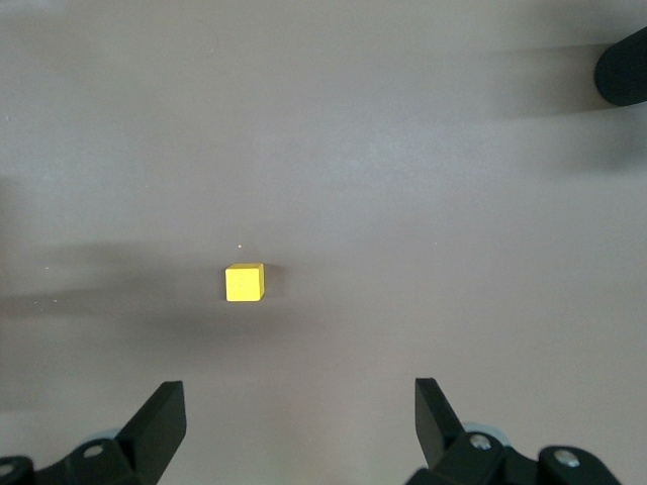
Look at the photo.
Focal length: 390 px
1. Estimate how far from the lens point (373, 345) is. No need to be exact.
Approximately 63cm.
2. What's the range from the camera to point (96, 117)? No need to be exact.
About 59cm from the camera.
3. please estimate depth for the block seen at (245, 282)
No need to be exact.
The block seen at (245, 282) sits about 57cm away.
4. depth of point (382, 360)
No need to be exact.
Roughly 64cm.
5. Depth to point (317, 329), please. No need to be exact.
Looks like 63cm.
